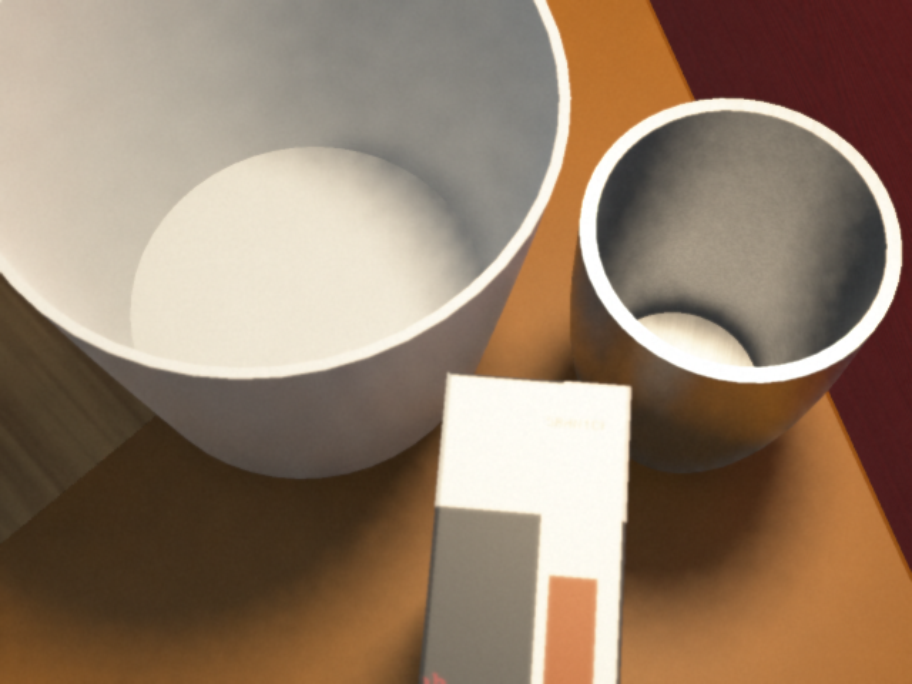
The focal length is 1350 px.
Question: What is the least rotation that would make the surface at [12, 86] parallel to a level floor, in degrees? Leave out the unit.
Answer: 83

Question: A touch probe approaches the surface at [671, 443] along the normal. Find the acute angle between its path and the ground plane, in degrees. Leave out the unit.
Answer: 5

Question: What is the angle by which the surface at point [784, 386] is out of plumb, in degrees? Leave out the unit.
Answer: 0

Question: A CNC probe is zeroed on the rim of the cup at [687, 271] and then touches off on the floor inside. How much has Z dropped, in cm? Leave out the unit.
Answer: 9

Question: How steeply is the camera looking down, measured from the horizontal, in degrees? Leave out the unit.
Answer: 66

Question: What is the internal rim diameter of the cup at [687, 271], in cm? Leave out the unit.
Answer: 7

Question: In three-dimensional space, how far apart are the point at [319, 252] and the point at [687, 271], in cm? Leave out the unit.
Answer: 11

